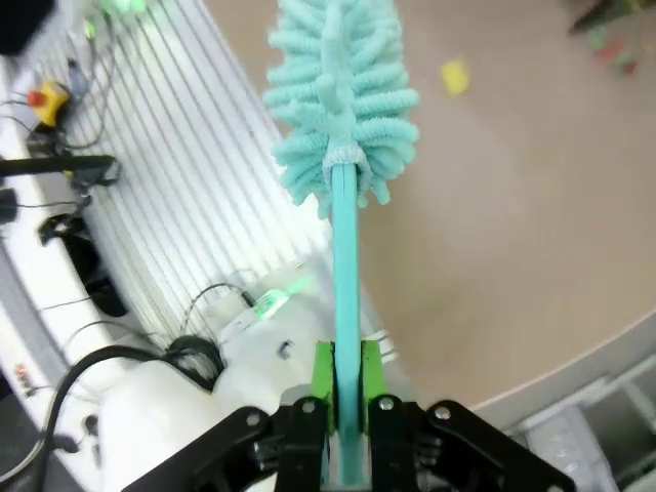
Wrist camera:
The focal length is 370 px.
Input: what is distance of the spot at x=644, y=290 to the camera
(in centimeters) Format: JSON
Output: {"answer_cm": 38.6}
Input: Is it the case that the spot at x=600, y=265 is closer to the camera than the spot at x=152, y=224? Format: JSON
Output: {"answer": true}
Input: Camera distance of the spot at x=81, y=280 (centimeters)? Format: JSON
Output: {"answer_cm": 63.4}
Input: Please compute the straight-line distance between the spot at x=215, y=366 and the spot at x=81, y=280. (in centimeters) Format: JSON
Output: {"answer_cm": 32.9}
Input: For this photo, is the spot at x=215, y=366 or the spot at x=294, y=148 closer to the camera? Format: JSON
Output: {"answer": "spot at x=294, y=148"}
Input: How far into the scene is the spot at x=52, y=270, counting from the camera (centimeters)? Format: JSON
Output: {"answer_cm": 62.0}
Input: How far do you reckon the spot at x=152, y=224 is from the spot at x=644, y=290 (centimeters)? Format: JSON
Output: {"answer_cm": 84.8}
